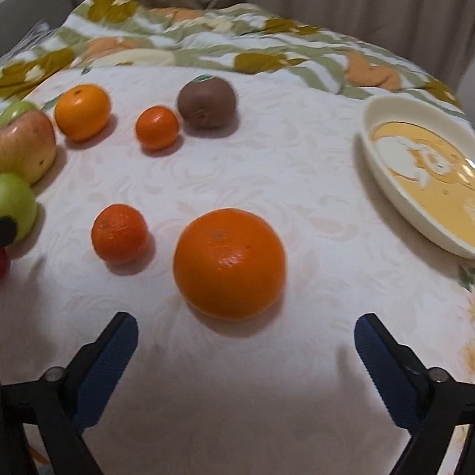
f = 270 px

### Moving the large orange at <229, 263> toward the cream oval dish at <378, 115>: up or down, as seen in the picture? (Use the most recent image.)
Up.

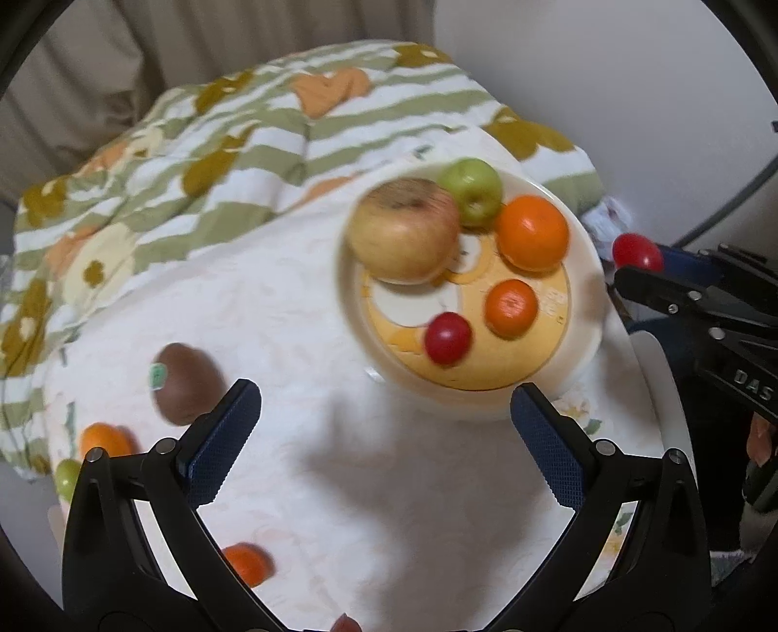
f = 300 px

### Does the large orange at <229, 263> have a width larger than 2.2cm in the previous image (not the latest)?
Yes.

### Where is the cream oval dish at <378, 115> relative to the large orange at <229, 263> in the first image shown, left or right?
Right.

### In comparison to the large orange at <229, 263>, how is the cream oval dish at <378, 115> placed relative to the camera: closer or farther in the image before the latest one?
Farther.

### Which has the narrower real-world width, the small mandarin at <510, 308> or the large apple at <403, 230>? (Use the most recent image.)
The small mandarin.

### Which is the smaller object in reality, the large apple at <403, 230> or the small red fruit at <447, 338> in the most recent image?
The small red fruit.

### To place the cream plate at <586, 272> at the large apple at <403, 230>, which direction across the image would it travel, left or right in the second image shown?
Left.

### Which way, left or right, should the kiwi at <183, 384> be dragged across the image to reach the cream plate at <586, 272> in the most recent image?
Right.

